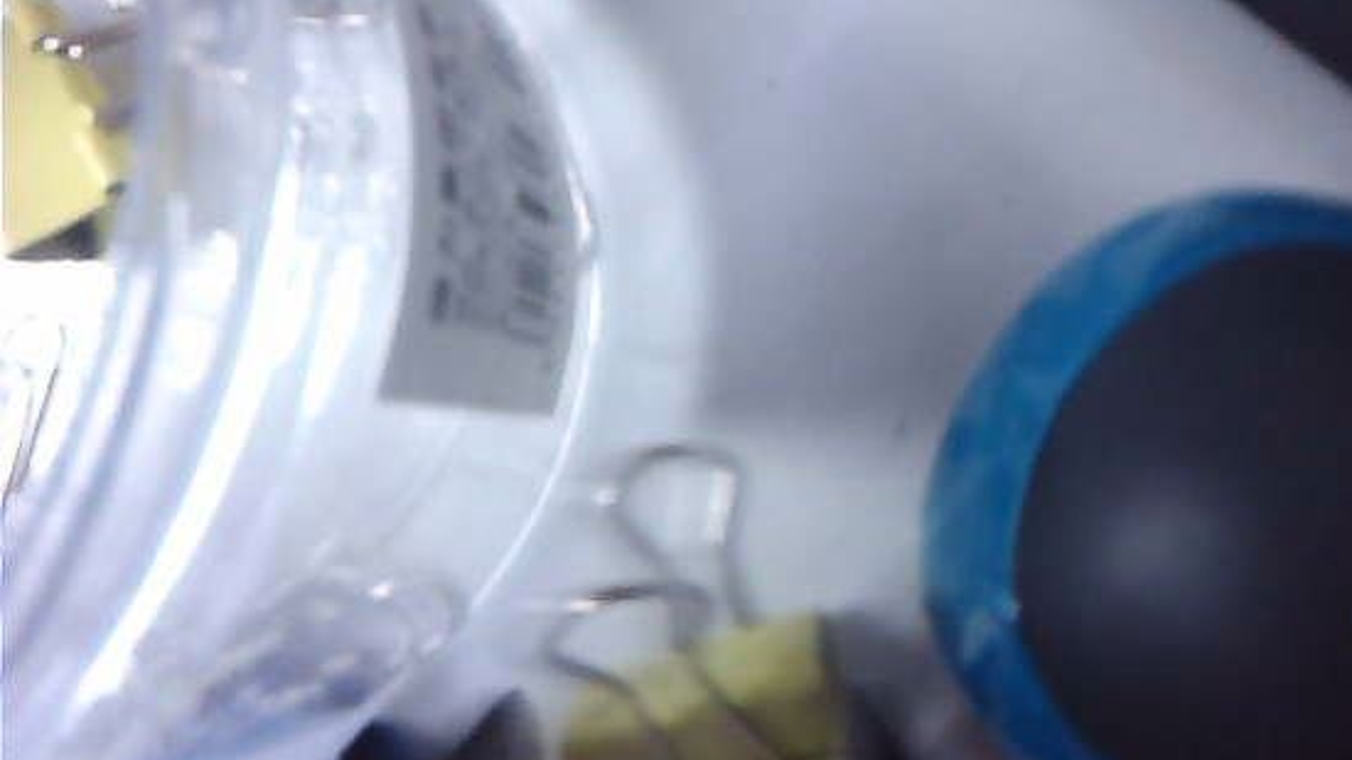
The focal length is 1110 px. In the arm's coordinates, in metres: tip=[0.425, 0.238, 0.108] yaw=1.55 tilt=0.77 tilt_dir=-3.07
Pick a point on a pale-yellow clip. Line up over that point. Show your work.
Pale-yellow clip: pixel (701, 716)
Going straight down, the gripper lands at: (724, 678)
Offset right in the picture ≈ -0.002 m
Offset up in the picture ≈ -0.003 m
Picture right, in the arm's axes = (cos(yaw), sin(yaw)) = (cos(1.55), sin(1.55)) = (0.021, 1.000)
Picture up, in the arm's axes = (-sin(yaw), cos(yaw)) = (-1.000, 0.021)
Move = offset right * picture right + offset up * picture up = -0.002 * (0.021, 1.000) + (-0.003) * (-1.000, 0.021) = (0.003, -0.002) m
New position = tip + move = (0.425, 0.238) + (0.003, -0.002) = (0.428, 0.236) m
Distance to move = sqrt(0.003^2 + (-0.002)^2) = 0.004 m
Lined up to begin with (within 0.02 m)? 0.004 < 0.02, so yes
